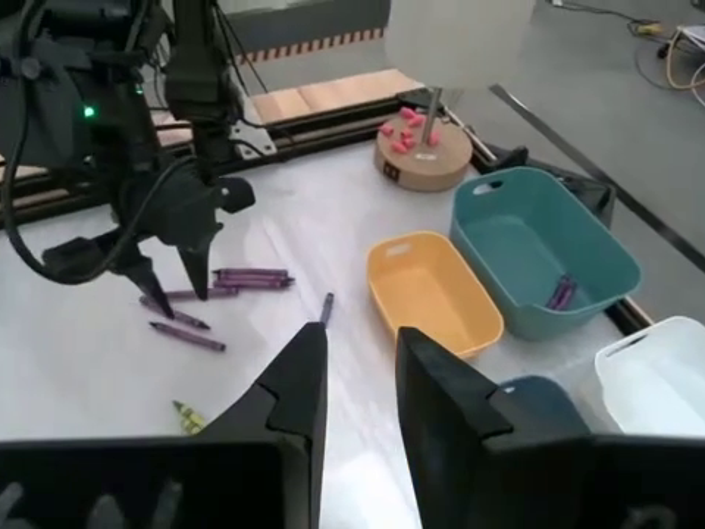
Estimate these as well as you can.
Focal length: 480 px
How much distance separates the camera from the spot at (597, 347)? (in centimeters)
57.0
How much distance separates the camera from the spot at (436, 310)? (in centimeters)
57.4
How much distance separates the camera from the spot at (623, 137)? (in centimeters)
239.3
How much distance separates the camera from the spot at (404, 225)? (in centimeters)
65.6
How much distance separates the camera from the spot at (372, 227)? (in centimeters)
64.8
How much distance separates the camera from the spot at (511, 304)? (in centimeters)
53.8
